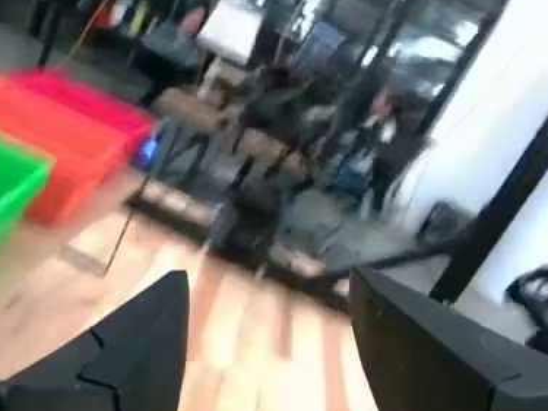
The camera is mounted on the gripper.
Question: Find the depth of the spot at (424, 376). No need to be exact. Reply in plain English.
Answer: Estimated at 7 centimetres.

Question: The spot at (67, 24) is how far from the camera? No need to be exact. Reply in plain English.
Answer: Somewhere near 422 centimetres.

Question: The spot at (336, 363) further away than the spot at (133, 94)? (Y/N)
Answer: N

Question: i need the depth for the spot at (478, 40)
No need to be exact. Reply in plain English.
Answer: About 430 centimetres from the camera.

